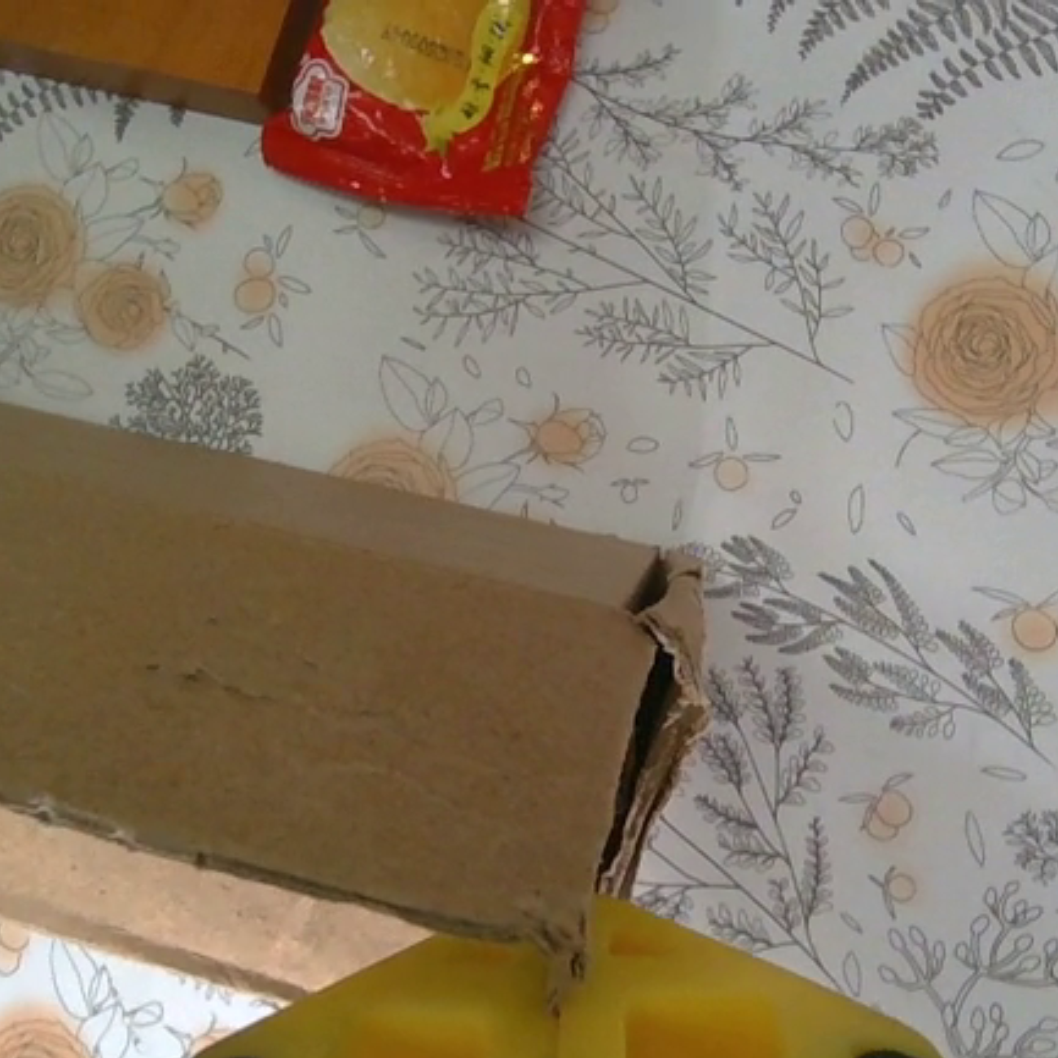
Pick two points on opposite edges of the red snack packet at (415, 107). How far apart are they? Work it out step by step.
Physical span ≈ 7.6 cm
Edges: (289, 107), (555, 107)
Span in the image = 555 - 289 = 266 px
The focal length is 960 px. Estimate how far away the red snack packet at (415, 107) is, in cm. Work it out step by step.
Distance = focal length · physical span / span in the image = 960 · 7.6 / 266 = 27.4 cm
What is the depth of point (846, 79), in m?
0.271
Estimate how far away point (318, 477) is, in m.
0.265
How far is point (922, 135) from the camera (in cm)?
26.7
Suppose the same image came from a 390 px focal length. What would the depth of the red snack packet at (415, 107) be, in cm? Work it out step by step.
Distance = focal length · physical span / span in the image = 390 · 7.6 / 266 = 11.1 cm
